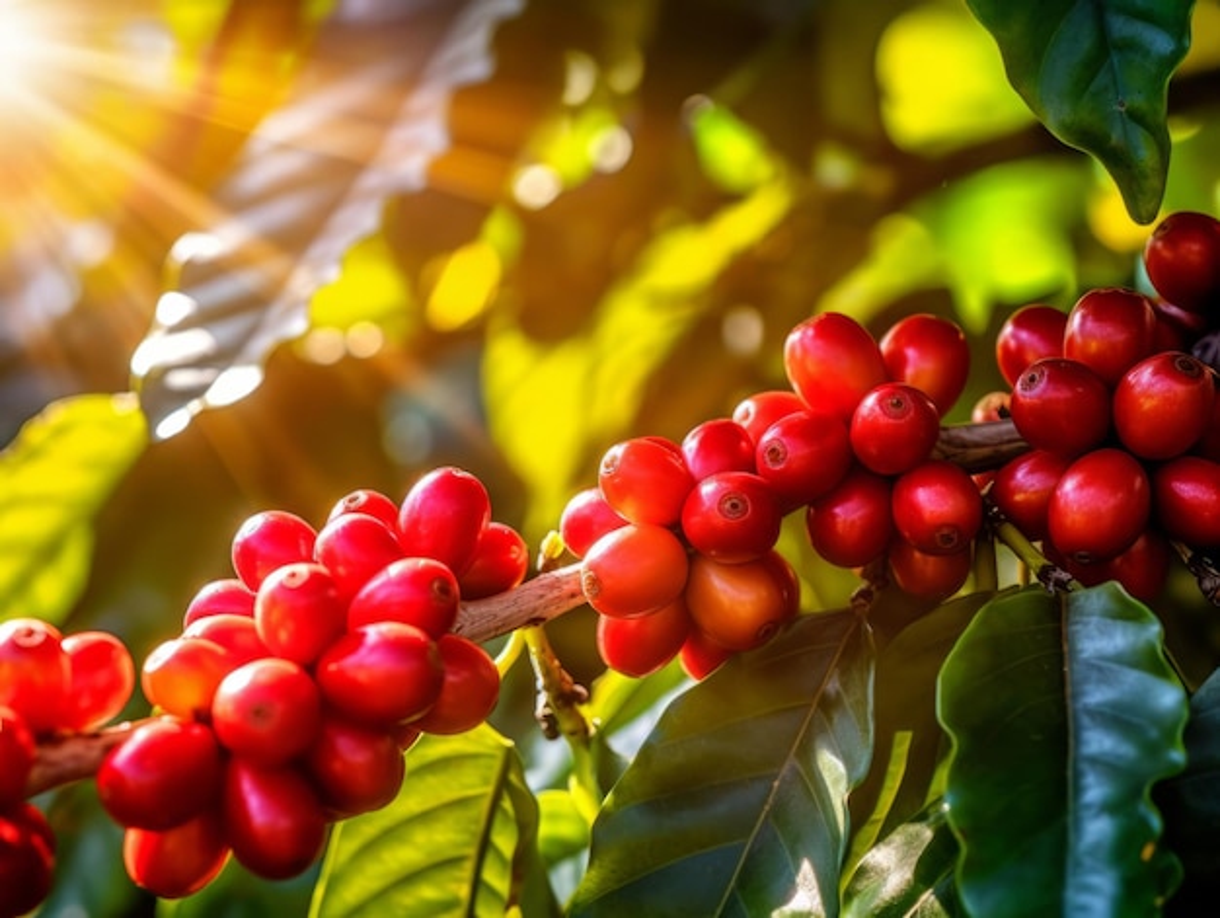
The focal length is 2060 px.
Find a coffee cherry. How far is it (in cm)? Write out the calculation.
Pixel: (381, 673)
Edge pixels: (316, 679), (443, 669)
Span in pixels = √((443 − 316)² + (679 − 669)²) = 127 px
Real span ≈ 1.5 cm
Depth = focal length × real span ÷ span in pixels = 2060 × 1.5 ÷ 127 = 24.3 cm
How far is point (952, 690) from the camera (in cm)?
25.6
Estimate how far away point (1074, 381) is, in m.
0.274
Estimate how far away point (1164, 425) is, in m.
0.269
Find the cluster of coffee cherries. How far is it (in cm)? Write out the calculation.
Pixel: (306, 681)
Edge pixels: (127, 872), (486, 494)
Span in pixels = √((486 − 127)² + (872 − 494)²) = 521 px
Real span ≈ 6.2 cm
Depth = focal length × real span ÷ span in pixels = 2060 × 6.2 ÷ 521 = 24.5 cm
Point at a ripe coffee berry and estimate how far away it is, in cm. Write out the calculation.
Pixel: (833, 363)
Edge pixels: (801, 322), (860, 398)
Span in pixels = √((860 − 801)² + (398 − 322)²) = 96 px
Real span ≈ 1.4 cm
Depth = focal length × real span ÷ span in pixels = 2060 × 1.4 ÷ 96 = 30.0 cm
